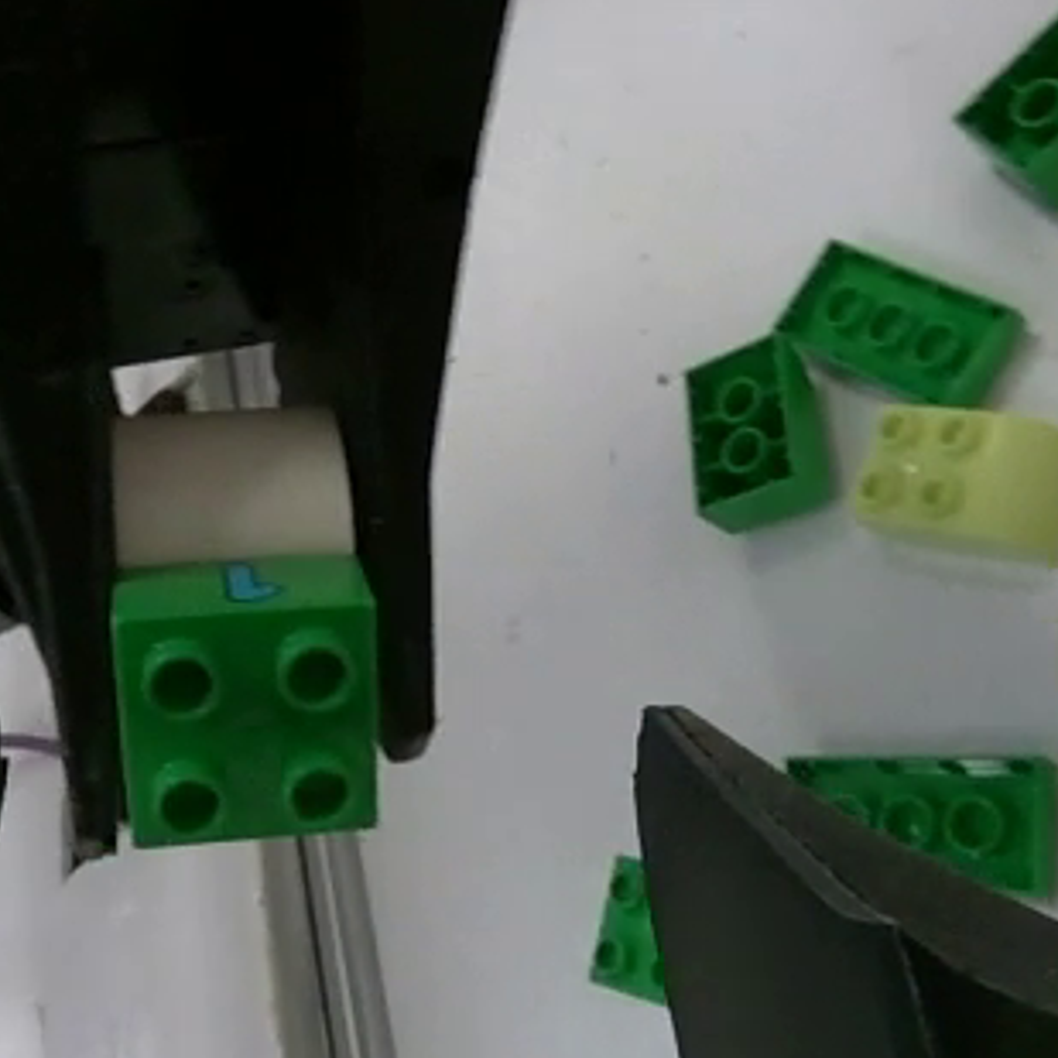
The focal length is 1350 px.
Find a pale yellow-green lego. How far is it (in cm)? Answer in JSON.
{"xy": [970, 481], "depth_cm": 32.1}
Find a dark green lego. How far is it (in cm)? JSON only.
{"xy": [248, 679], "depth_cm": 16.0}
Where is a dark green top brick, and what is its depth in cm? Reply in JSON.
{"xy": [758, 433], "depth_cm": 36.8}
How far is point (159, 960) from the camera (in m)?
0.516
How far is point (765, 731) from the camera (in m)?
0.361
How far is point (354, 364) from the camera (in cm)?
17.8
